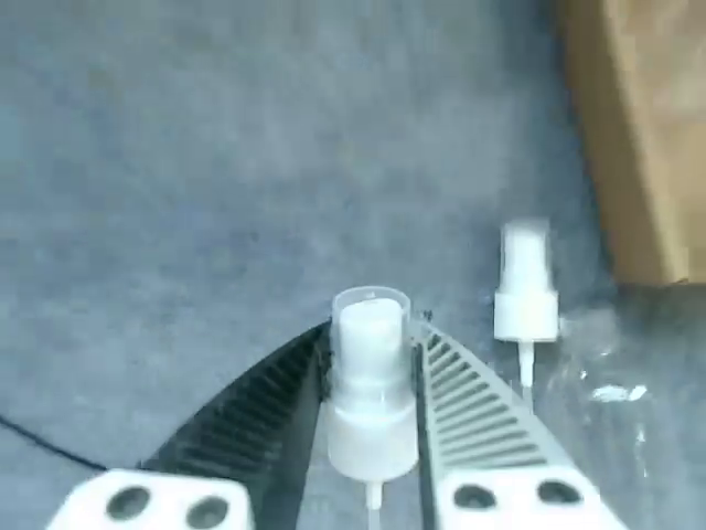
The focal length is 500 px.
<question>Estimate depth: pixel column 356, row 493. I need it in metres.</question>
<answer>Approximately 0.205 m.</answer>
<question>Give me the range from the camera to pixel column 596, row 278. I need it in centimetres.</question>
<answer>Close to 19.1 cm.</answer>
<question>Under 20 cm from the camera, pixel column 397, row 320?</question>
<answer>Yes</answer>
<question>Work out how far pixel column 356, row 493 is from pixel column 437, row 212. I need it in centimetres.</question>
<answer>Approximately 11.9 cm.</answer>
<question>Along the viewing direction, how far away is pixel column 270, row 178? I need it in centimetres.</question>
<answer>20.1 cm from the camera.</answer>
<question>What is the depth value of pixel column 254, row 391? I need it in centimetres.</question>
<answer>Maybe 10.5 cm.</answer>
